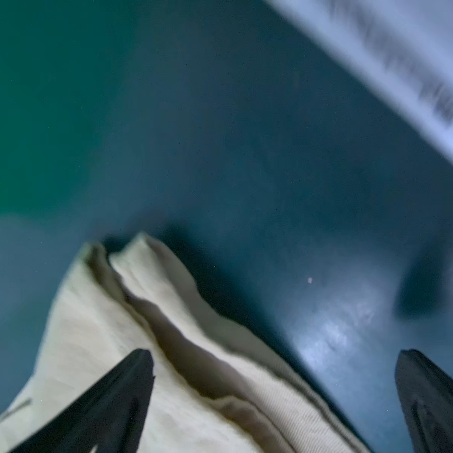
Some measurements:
<question>As the gripper's camera sees it, which way, up or down, to aim at the cloth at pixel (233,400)? Format: JSON</question>
<answer>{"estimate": "down"}</answer>
<question>Do I correct left or right to get aligned with the cloth? Format: JSON</question>
<answer>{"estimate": "left"}</answer>
<question>What's the depth of the cloth in this frame (centimeters)? Format: JSON</question>
<answer>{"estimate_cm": 14.0}</answer>
